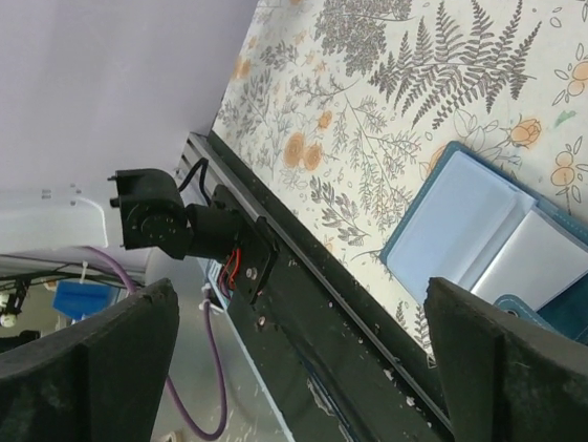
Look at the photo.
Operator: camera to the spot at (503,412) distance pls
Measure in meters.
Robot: 0.089 m
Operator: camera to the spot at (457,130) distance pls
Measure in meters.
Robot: 0.317 m
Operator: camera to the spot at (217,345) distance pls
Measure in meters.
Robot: 0.559 m
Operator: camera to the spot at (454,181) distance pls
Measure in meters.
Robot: 0.297 m
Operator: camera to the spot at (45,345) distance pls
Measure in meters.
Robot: 0.090 m
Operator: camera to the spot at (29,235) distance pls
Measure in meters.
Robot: 0.439 m
